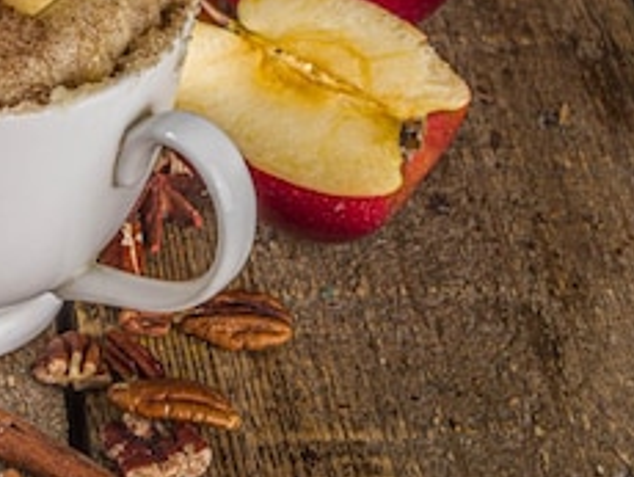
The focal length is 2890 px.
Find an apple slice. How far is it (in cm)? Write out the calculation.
Location: (326, 103)
Endpoints: (199, 26), (428, 169)
Size in pixels = √((428 - 199)² + (169 - 26)²) = 270 px
Actual size ≈ 6.5 cm
Distance = focal length × actual size / size in pixels = 2890 × 6.5 / 270 = 69.6 cm
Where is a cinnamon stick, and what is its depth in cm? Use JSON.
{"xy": [62, 467], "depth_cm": 63.3}
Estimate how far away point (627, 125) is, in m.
0.72
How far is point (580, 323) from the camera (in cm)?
67.7
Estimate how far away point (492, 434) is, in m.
0.65
